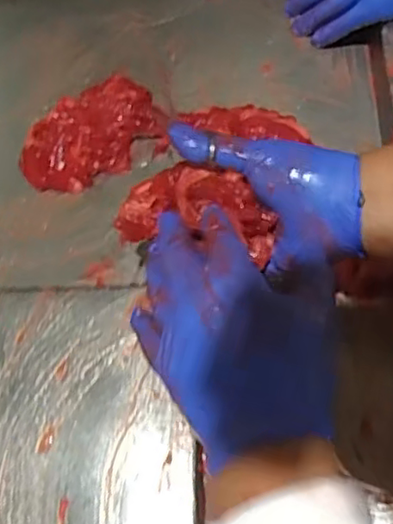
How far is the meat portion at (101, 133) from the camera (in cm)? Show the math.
Edge pixels: (20, 170), (156, 105)
Real span ≈ 14.0 cm
Apparent span = sqrt((156 - 20)^2 + (170 - 105)^2) = 151 px
Focal length ≈ 640 px
Distance = focal length * real span / apparent span = 640 * 14.0 / 151 = 59.3 cm
